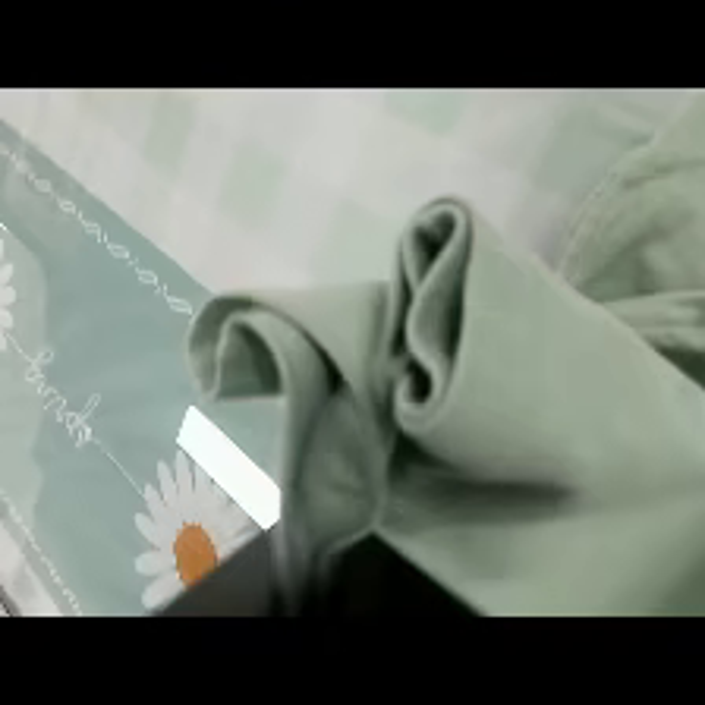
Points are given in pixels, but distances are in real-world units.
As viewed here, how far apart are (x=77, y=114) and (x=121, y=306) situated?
0.477 ft

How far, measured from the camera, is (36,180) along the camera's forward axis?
0.542 m

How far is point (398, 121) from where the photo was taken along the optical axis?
1.039 feet

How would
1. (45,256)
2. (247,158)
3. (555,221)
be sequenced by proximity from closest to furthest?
(555,221) → (247,158) → (45,256)

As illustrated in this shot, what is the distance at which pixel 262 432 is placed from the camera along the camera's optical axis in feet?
1.250

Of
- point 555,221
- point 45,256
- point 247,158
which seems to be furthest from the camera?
point 45,256

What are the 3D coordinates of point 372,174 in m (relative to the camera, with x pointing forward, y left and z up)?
(0.326, -0.030, 0.099)

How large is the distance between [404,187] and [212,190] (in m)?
0.132

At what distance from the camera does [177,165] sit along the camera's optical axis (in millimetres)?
424

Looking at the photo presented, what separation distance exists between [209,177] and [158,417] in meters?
0.145

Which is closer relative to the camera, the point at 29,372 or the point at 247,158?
the point at 247,158

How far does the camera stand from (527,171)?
0.905 feet

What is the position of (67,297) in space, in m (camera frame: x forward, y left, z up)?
(0.514, 0.170, 0.068)

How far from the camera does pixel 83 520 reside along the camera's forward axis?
19.98 inches

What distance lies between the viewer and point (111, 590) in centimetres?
48.5

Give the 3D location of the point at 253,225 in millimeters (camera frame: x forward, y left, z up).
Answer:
(381, 28, 89)

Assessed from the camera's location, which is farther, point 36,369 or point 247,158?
point 36,369

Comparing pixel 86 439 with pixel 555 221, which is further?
pixel 86 439

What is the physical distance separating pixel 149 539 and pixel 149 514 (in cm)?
1.6

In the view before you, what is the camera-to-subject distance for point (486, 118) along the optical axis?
0.288 m

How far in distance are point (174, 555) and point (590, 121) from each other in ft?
1.047

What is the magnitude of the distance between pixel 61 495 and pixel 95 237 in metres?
0.188

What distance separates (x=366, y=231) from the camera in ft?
1.079
